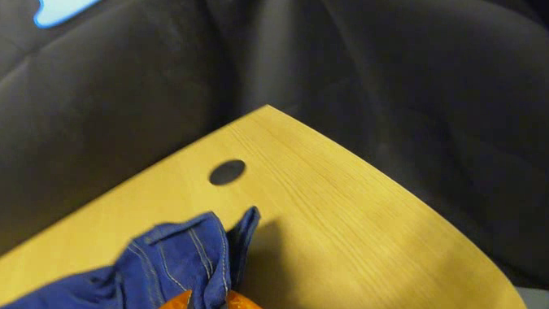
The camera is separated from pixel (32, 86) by 28.1 cm.
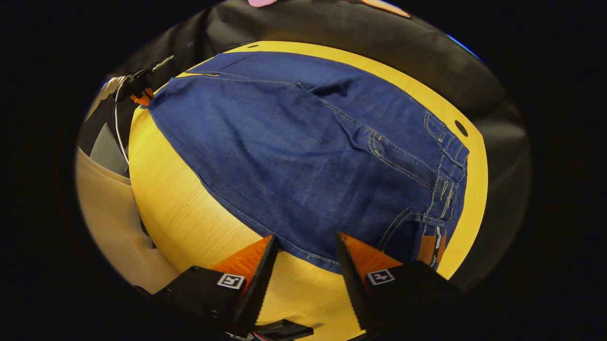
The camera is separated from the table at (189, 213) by 16.0 cm.
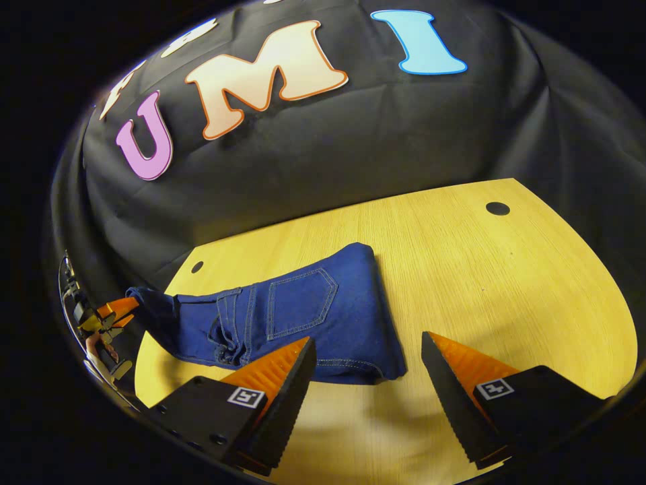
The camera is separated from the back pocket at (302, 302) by 33.9 cm.
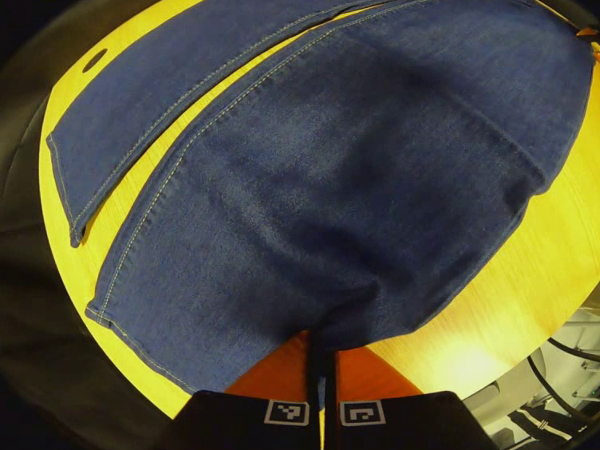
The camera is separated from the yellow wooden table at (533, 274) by 10.2 cm.
